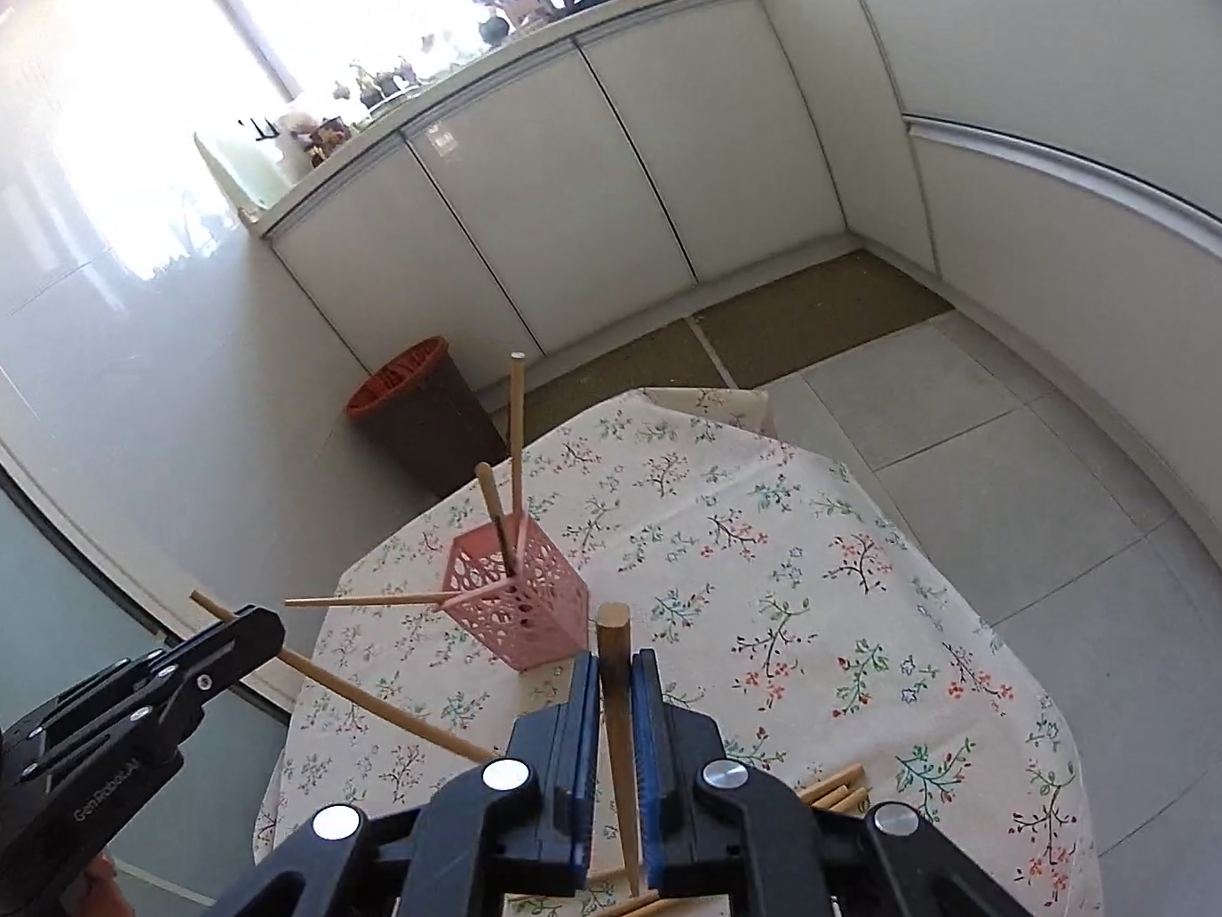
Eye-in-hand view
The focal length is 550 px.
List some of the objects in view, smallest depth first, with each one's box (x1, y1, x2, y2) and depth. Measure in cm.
pink plastic basket: [442, 514, 589, 672], 38.6 cm
brown trash bin: [345, 337, 508, 498], 101.3 cm
brown floor mat: [698, 251, 950, 388], 105.0 cm
brown floor mat: [525, 321, 724, 441], 117.5 cm

